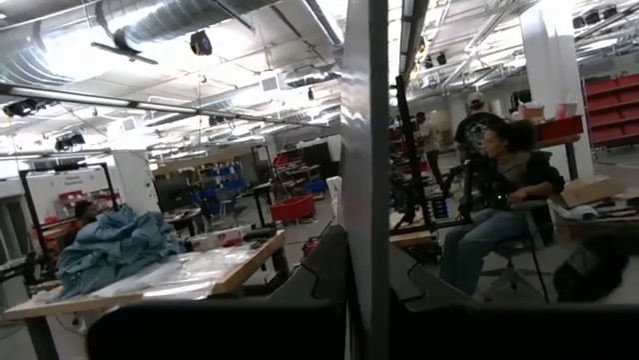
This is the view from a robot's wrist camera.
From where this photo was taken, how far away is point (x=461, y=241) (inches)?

Approximately 93.8 inches.

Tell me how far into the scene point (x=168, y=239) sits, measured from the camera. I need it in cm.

Approximately 187.9 centimetres.

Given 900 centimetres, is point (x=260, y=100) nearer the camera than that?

Yes.

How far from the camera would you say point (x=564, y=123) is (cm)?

Approximately 324.4 centimetres.

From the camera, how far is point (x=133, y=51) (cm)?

Approximately 296.2 centimetres.

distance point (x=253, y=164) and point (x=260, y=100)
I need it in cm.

Approximately 105.6 centimetres.

